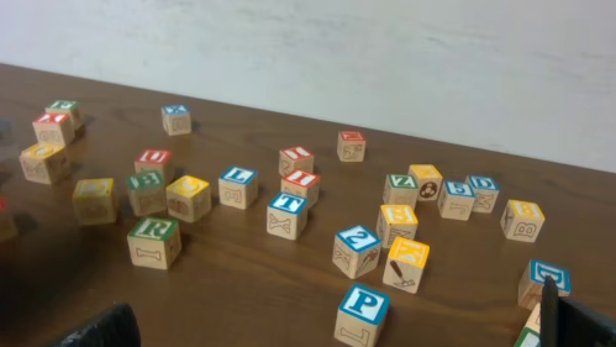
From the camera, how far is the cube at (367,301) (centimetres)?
28.1
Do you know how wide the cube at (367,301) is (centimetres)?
3.2
